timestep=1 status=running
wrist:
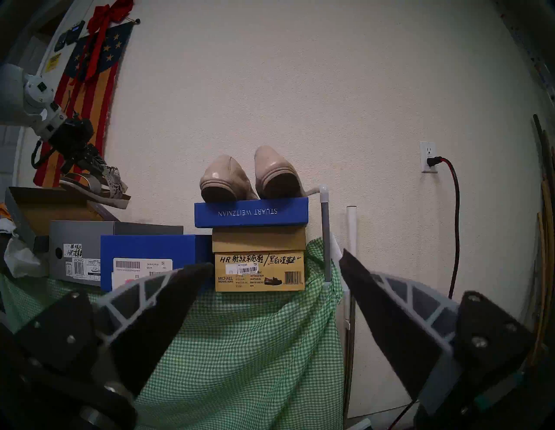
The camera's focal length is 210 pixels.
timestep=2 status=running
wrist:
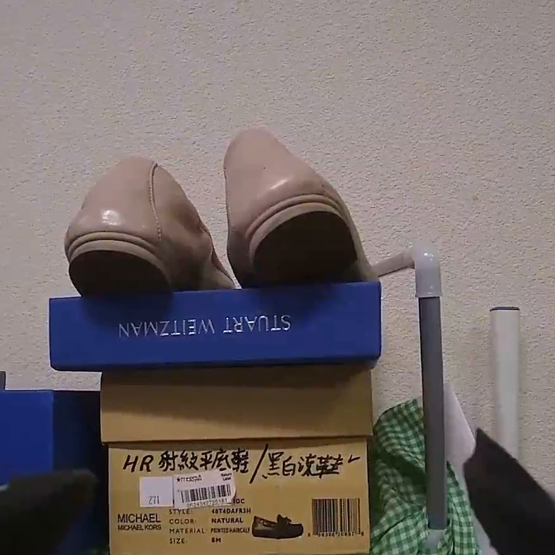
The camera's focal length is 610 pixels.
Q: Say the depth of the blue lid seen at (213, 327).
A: 29.7 centimetres
